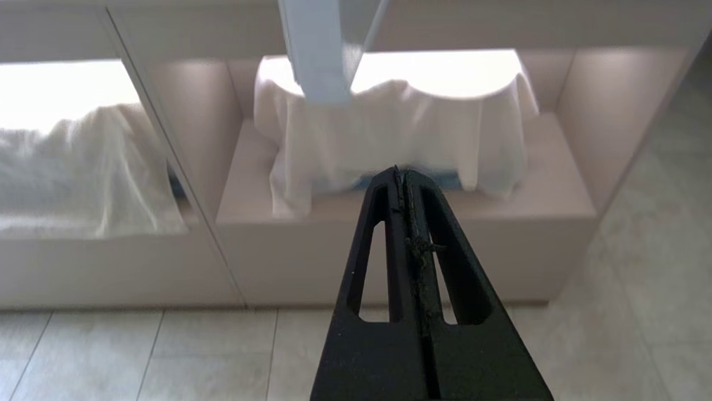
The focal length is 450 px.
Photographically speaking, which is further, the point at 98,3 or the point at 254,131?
the point at 254,131

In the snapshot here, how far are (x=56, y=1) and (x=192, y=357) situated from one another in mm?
912

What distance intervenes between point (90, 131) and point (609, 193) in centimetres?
105.1

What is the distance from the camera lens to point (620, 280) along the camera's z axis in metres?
1.298

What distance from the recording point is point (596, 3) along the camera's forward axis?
1.979 feet

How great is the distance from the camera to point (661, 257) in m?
1.339

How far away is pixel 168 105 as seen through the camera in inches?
30.80

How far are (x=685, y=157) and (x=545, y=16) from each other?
1.319 m

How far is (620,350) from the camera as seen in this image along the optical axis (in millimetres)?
1175

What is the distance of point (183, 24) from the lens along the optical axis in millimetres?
637

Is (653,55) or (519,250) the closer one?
(653,55)

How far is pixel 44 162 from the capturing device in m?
0.966

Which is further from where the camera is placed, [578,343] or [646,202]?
[646,202]

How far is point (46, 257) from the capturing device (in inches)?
43.01

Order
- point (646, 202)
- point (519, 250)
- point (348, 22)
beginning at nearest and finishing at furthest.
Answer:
1. point (348, 22)
2. point (519, 250)
3. point (646, 202)

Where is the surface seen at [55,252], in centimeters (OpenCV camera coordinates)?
(-70.6, 12.4, 107.6)

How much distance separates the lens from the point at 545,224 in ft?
3.223

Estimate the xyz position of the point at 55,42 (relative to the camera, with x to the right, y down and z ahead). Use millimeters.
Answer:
(-432, -227, 662)

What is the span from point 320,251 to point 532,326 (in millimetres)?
626

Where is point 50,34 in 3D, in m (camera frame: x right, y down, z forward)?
(-0.434, -0.235, 0.654)

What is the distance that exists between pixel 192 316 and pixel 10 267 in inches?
17.78

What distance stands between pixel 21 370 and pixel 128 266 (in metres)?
0.455

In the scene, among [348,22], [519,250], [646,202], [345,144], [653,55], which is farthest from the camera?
[646,202]
